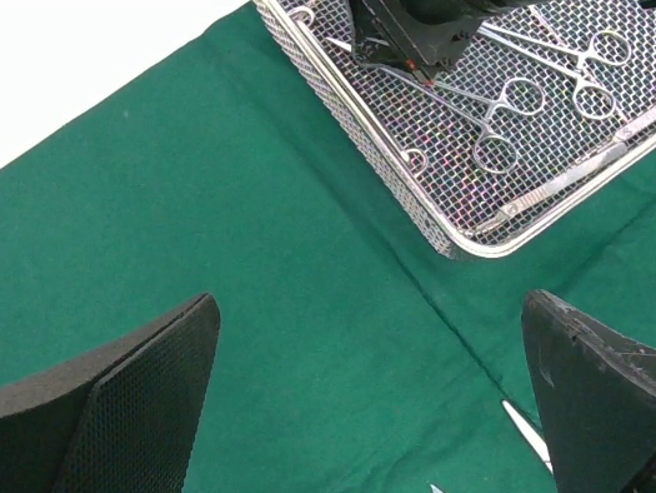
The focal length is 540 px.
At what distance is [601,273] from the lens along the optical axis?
0.345 m

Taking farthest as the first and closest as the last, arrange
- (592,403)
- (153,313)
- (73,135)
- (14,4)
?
(14,4), (73,135), (153,313), (592,403)

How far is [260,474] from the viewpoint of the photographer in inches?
12.94

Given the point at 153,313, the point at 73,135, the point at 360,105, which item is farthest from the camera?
the point at 73,135

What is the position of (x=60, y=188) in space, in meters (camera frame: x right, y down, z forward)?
(-0.177, -0.039, 0.371)

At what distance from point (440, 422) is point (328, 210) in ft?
0.499

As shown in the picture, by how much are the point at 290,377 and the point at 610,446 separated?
0.262 m

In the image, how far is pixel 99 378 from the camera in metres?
0.089

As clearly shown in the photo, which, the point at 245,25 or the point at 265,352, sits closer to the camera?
the point at 265,352

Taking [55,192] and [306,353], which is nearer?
[306,353]

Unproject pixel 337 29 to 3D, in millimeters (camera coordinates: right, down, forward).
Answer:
(8, -157, 387)

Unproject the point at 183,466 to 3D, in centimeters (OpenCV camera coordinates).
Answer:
(-3.2, 4.9, 12.5)

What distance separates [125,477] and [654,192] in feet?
1.235

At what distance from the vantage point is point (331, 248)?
355 millimetres

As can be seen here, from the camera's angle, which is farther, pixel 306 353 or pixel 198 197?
pixel 198 197

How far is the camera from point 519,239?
285 millimetres

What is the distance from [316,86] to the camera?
1.122 feet

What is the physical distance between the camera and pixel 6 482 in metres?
0.066

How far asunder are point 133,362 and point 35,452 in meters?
0.028

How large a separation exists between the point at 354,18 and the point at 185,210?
16.4 centimetres

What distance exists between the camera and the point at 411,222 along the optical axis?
357mm

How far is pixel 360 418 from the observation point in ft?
1.094

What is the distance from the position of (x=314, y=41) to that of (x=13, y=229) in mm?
231
